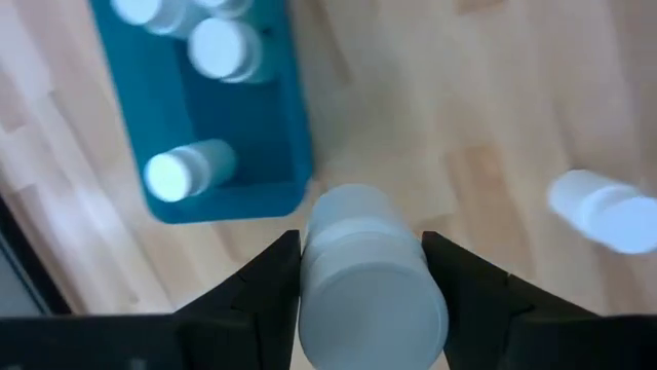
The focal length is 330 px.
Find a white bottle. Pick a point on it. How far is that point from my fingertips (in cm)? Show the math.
Where the fingertips would meet: at (362, 246), depth ~ 11.0 cm
White bottle: at (195, 168), depth ~ 24.0 cm
Forward = object depth - fingertip depth = 24.0 - 11.0 = 13.0 cm
Right of the fingertips ~ -10.9 cm
Down from the fingertips ~ -3.4 cm
Straight-line distance = sqrt(forward**2 + right**2 + down**2) = sqrt(13.0**2 + (-10.9)**2 + (-3.4)**2) = 17.3 cm
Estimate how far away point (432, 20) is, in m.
0.246
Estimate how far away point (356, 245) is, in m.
0.081
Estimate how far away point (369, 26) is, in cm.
25.5
